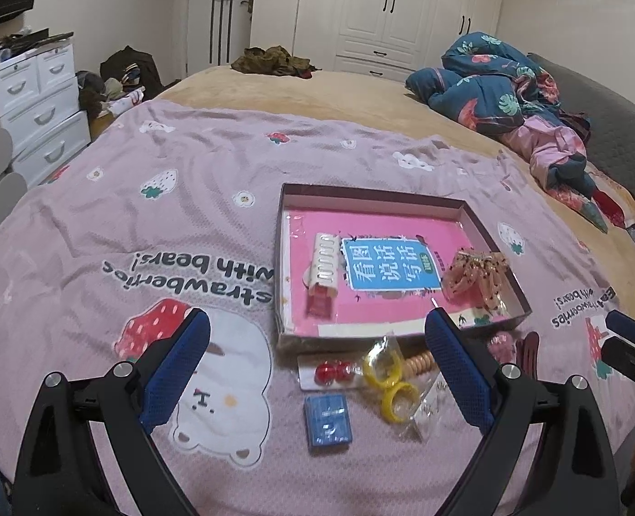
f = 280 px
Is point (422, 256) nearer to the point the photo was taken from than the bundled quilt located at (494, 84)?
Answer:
Yep.
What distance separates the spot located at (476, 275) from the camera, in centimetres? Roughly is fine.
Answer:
30 centimetres.
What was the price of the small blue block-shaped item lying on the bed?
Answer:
The price of that item cannot be determined from the photo.
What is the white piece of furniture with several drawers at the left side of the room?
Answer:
A chest of drawers
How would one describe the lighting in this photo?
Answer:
Soft, even indoor lighting
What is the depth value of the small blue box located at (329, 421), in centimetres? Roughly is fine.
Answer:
19 centimetres.
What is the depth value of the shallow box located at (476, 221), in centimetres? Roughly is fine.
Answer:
39 centimetres.
